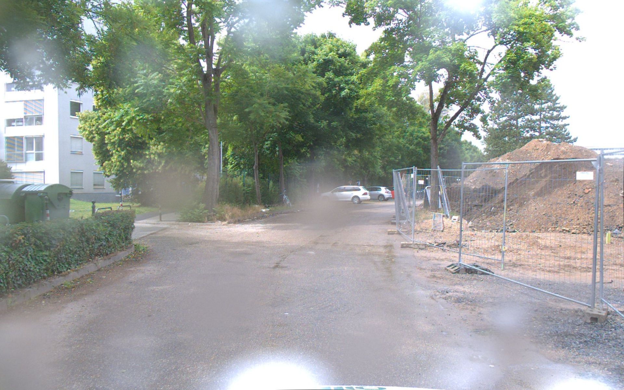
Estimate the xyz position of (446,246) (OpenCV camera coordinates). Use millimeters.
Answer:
(3248, 1309, 13209)

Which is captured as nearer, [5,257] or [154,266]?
[5,257]

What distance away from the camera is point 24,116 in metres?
47.7

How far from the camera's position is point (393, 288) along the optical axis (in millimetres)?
8152

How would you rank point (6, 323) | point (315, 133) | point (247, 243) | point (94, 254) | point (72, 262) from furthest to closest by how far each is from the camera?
point (315, 133) → point (247, 243) → point (94, 254) → point (72, 262) → point (6, 323)

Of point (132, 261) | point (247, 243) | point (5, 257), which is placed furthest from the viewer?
point (247, 243)

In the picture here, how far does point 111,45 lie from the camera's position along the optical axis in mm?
9071

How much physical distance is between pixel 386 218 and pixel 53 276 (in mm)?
16480

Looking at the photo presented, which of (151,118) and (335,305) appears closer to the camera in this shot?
(335,305)

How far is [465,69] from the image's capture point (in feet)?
60.9

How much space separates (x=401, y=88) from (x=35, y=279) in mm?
16311

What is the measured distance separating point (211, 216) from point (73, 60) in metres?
11.5

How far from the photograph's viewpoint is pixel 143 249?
40.0 ft

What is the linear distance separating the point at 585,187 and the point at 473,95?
208 inches

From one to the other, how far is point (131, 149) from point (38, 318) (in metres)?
30.0

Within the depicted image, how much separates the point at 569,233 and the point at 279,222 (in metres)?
10.7

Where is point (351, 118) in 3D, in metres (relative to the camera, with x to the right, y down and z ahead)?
(2.10, -4.32, 32.18)

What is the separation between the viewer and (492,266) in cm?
1067

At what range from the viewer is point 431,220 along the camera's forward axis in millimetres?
19580

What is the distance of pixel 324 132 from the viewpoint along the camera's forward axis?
33355 mm

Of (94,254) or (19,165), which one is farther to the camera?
(19,165)

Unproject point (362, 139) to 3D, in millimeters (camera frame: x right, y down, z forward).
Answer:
(3112, -3458, 36203)

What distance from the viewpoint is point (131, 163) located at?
3358cm
